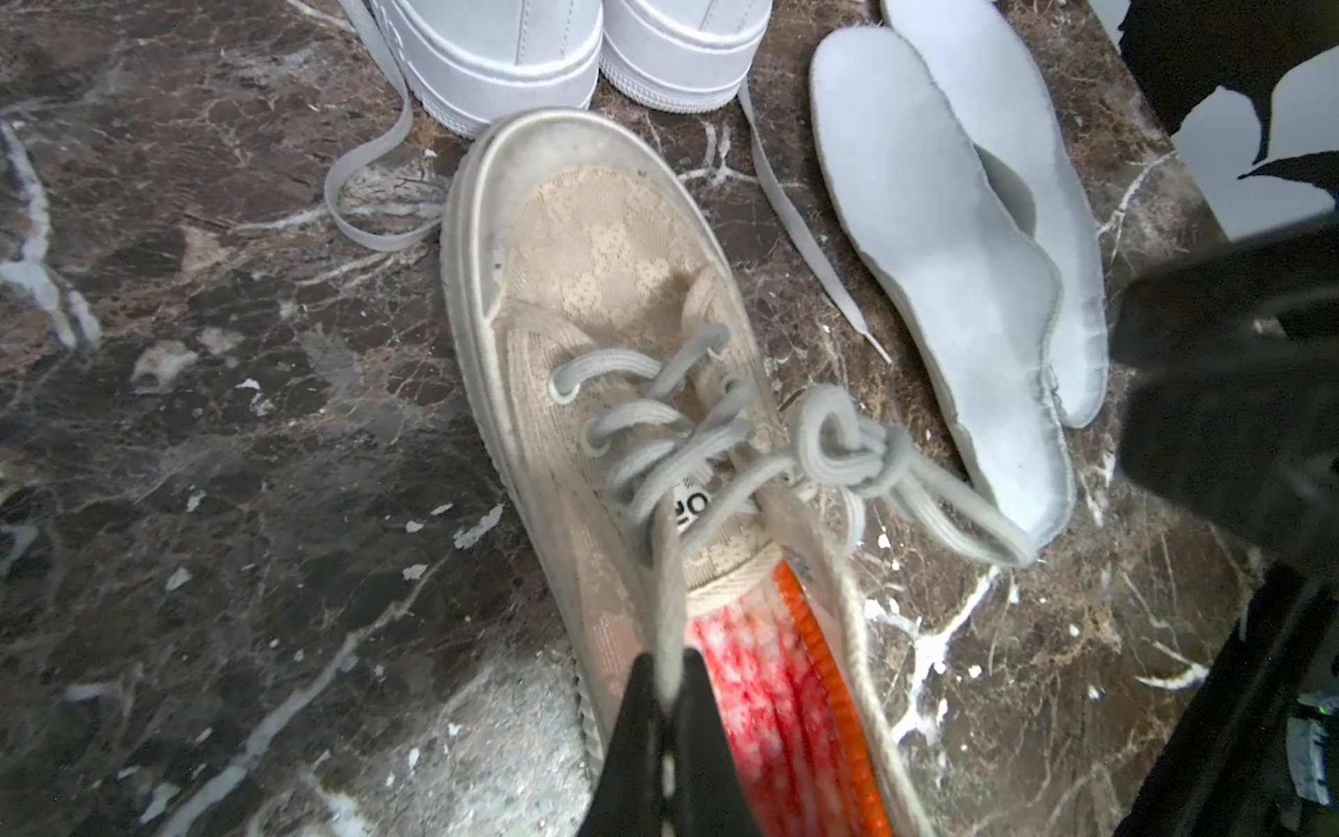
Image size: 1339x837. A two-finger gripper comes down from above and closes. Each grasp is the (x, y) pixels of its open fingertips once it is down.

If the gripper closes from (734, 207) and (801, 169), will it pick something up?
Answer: Yes

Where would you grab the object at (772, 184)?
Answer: [[757, 214], [799, 197]]

